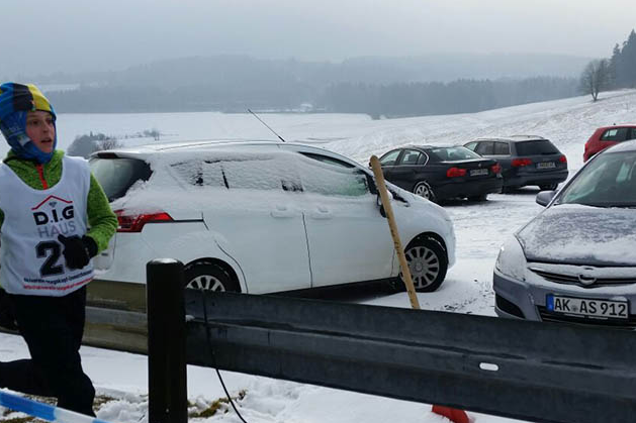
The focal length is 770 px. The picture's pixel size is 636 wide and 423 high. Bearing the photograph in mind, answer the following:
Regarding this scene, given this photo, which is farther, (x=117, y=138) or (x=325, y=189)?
(x=117, y=138)

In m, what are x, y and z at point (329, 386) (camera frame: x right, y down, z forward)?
(0.05, 0.83, 3.67)

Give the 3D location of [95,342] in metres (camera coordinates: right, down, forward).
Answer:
(-1.32, 0.78, 4.52)

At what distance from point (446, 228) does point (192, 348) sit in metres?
4.93

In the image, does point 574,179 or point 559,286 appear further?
point 574,179

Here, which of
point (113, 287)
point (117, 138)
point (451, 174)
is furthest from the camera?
point (117, 138)

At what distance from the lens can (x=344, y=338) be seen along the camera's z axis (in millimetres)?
3589

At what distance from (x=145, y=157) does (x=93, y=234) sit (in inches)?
130

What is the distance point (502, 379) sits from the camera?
3.22 meters

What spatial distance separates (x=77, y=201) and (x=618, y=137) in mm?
21341

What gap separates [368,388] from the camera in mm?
3555

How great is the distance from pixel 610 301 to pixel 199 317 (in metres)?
2.57

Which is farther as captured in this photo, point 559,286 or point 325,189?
point 325,189

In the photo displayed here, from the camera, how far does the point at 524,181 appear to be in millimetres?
19751

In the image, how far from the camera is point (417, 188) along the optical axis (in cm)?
1792

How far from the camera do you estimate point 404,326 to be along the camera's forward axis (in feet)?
11.3

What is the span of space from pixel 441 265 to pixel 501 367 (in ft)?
17.3

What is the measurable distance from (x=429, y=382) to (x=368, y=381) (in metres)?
0.30

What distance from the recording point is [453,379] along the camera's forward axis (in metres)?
3.34

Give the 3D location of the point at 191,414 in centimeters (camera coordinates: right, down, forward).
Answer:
(-75, 121, 457)

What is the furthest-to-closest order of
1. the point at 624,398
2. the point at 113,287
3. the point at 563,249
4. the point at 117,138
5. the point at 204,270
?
the point at 117,138
the point at 204,270
the point at 563,249
the point at 113,287
the point at 624,398

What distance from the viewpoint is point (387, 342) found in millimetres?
3490

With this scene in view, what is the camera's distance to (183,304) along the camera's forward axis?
393 cm
